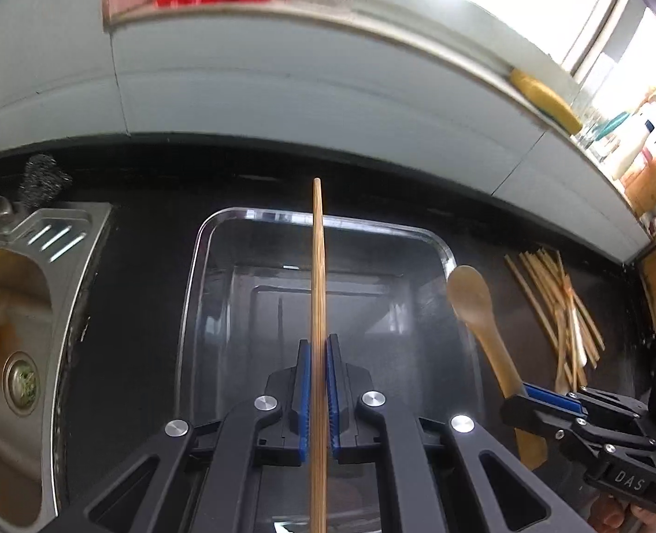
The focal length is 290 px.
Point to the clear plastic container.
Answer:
(445,253)

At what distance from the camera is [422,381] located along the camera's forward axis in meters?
0.22

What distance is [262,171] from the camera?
0.27 metres

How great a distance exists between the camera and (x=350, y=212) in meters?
0.29

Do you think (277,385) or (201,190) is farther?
(201,190)

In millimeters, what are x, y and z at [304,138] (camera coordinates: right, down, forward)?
(-21, -122, 252)

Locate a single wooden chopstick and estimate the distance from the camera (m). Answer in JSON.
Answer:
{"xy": [319, 271], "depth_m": 0.140}

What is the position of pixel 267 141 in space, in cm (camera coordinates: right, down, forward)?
(-5.6, -12.0, 25.1)

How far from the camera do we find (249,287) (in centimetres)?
21.7

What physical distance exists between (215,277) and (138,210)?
12.5 cm

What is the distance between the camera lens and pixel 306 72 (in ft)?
0.63

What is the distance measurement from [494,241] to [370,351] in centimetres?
25.1

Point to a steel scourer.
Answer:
(42, 181)

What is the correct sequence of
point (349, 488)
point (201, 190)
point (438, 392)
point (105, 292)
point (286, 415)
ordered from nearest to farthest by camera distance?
point (286, 415)
point (349, 488)
point (105, 292)
point (438, 392)
point (201, 190)

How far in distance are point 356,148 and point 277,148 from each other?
7.6 centimetres

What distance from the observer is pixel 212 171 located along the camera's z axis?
26.2cm

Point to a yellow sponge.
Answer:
(545, 98)

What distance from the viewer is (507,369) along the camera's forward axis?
11.6 cm

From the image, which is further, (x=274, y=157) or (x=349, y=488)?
(x=274, y=157)

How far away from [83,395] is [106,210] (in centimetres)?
17.0

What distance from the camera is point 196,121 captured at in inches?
8.80
